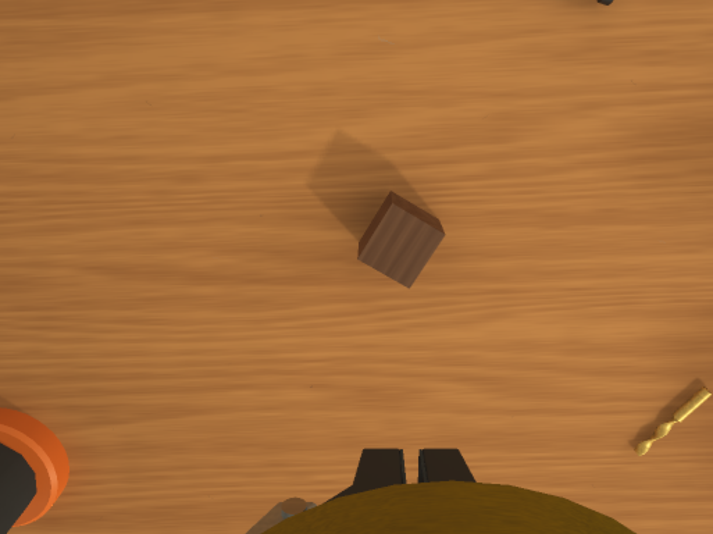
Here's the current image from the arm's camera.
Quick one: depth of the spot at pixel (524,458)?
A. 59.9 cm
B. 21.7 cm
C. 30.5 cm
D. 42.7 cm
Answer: D
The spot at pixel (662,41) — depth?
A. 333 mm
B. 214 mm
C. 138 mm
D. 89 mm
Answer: A
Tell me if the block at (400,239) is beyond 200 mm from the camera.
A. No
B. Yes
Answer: B
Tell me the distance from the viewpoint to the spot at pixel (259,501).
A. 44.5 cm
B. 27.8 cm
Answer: A
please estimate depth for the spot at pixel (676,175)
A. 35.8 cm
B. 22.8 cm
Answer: A
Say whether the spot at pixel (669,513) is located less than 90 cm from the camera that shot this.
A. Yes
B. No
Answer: A
